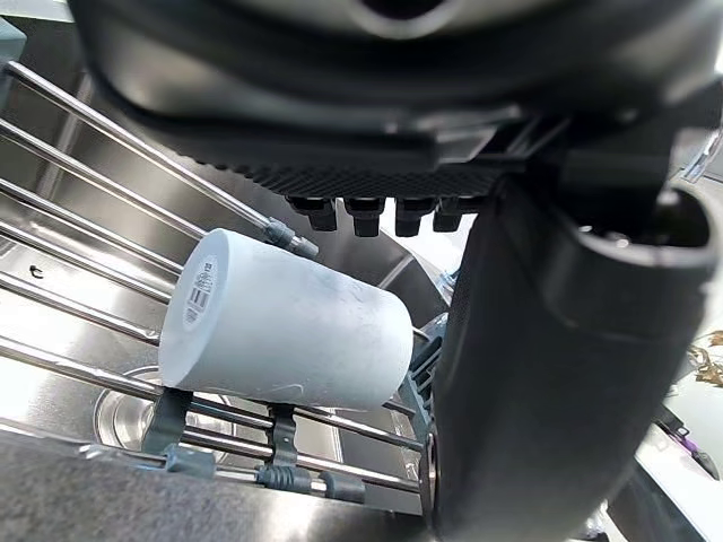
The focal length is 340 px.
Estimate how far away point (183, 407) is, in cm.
14.6
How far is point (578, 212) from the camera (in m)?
0.048
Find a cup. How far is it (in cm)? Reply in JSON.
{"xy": [284, 328], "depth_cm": 14.3}
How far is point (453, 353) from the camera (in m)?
0.067
